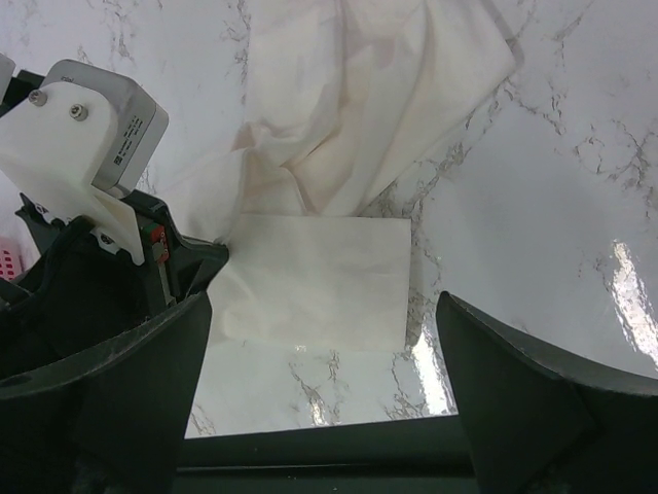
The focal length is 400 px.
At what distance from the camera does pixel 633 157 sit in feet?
0.689

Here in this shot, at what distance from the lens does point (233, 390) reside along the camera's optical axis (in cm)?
36.2

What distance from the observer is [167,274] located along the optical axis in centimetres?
20.5

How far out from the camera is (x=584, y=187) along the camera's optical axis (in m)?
0.222

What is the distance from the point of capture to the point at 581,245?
8.77 inches

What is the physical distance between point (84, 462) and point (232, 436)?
0.324 metres

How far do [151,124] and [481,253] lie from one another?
19.8 centimetres

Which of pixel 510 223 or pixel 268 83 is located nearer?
pixel 510 223

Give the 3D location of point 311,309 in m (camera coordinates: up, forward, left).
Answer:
(-0.047, 0.311, 0.012)

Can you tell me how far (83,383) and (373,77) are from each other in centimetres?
26.8

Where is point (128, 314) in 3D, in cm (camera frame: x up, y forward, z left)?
(-3.2, 19.4, 9.7)

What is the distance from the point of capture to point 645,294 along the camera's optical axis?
0.208 metres

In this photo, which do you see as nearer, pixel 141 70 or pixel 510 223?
pixel 510 223

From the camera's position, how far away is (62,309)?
0.559 feet

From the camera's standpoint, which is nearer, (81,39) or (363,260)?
(363,260)

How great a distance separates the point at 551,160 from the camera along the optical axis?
0.230 metres

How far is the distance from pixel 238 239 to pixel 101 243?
4.76 inches

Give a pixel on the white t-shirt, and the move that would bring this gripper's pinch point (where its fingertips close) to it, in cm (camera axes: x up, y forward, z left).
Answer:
[320,272], offset (0.3, 14.3, 0.3)
